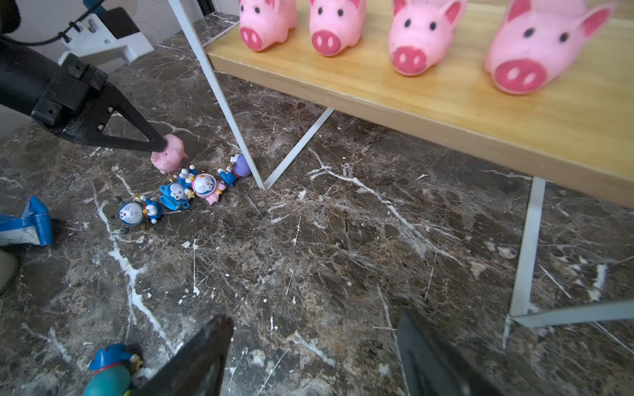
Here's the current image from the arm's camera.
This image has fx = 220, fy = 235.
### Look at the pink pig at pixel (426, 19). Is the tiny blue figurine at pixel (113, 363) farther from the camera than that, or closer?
Farther.

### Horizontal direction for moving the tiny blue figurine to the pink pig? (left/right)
Right.

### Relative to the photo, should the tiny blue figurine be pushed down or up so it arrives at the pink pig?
Up.

